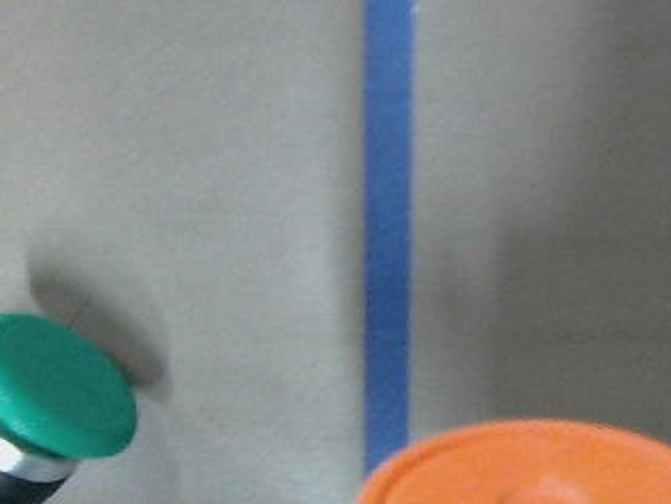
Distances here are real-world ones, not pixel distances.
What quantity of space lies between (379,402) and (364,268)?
0.031 meters

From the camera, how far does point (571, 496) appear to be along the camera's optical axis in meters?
0.119

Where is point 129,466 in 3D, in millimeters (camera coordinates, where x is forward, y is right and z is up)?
(233, -47, -50)

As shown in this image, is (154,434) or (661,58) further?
(154,434)

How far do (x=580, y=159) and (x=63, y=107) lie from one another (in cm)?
10.8

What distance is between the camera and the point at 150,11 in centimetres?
21.1

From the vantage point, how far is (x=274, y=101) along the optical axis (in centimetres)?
21.1

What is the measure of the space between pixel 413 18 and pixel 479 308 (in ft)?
0.203

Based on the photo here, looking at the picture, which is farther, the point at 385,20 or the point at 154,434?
the point at 154,434

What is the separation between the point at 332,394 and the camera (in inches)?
8.71

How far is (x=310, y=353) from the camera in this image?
0.220 meters

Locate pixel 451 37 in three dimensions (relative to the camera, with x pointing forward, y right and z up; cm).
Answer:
(20.3, 2.4, 4.3)

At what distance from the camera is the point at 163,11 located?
21.1 centimetres

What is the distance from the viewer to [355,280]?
21.5 centimetres

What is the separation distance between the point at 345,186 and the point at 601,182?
5.4 cm

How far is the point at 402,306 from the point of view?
0.215 m

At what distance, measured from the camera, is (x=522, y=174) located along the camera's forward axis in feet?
0.674

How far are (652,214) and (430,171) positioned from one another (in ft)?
0.156

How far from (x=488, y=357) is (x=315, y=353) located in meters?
0.038

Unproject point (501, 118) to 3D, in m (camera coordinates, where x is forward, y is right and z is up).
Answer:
(0.204, 0.034, 0.028)
